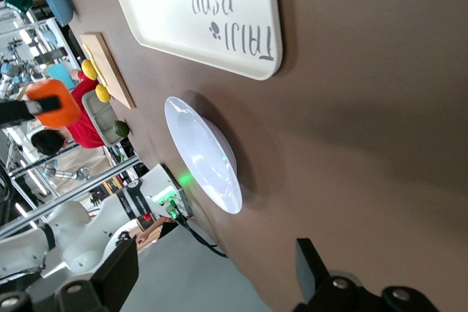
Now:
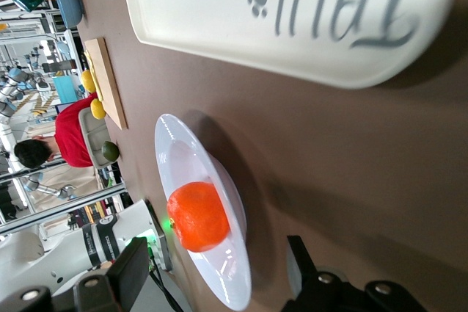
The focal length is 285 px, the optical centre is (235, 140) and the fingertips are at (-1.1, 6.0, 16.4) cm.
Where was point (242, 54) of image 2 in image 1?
[212, 59]
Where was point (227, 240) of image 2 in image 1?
[225, 173]
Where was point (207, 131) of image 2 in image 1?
[200, 104]
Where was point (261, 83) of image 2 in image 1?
[225, 74]
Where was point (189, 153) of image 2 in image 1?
[191, 120]
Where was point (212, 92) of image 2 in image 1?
[199, 79]
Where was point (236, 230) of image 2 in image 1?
[229, 167]
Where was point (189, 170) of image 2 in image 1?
[193, 132]
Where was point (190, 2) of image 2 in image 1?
[175, 24]
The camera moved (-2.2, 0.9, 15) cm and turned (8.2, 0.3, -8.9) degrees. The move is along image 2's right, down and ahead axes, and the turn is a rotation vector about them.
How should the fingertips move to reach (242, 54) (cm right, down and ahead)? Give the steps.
Same point in image 1: (212, 59)
Lens distortion: small
With the camera's turn undone = (212, 59) rotated by (-8.2, -0.3, 8.9) degrees = (221, 99)
Disparity in y = 99 - 54 = 45 px
Pixels from centre = 99 - 140 = -41 px
Depth = (focal length × move down - pixels from centre × move ahead) / disparity = (285 × 0.9 - (-41) × 15) / 45 = (256.5 - (-615)) / 45 = 871.5 / 45 = 19.4 cm
Right of the camera = (x - centre x) × depth / focal length = (242 - 235) × 19.4 / 285 = 0.5 cm
Down from the camera = (y - centre y) × depth / focal length = (54 - 140) × 19.4 / 285 = -5.9 cm
Offset = (right, down, depth) - fingertips = (0.5, -5.9, 19.4) - (-1.1, 6.0, 16.4) = (1.6, -11.9, 3.0) cm
Between the fingers? no
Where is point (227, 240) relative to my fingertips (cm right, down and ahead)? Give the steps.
Same point in image 1: (225, 173)
Lens distortion: small
With the camera's turn undone = (225, 173) rotated by (-8.2, -0.3, 8.9) degrees = (215, 213)
Disparity in y = 213 - 240 = -27 px
Pixels from centre = 213 - 140 = 73 px
Depth = (focal length × move down - pixels from centre × move ahead) / disparity = (285 × 0.9 - 73 × 15) / (-27) = (256.5 - 1095) / (-27) = -838.5 / (-27) = 31.1 cm
Right of the camera = (x - centre x) × depth / focal length = (227 - 235) × 31.1 / 285 = -0.9 cm
Down from the camera = (y - centre y) × depth / focal length = (240 - 140) × 31.1 / 285 = 10.9 cm
Offset = (right, down, depth) - fingertips = (-0.9, 10.9, 31.1) - (-1.1, 6.0, 16.4) = (0.2, 4.9, 14.7) cm
Between the fingers? no
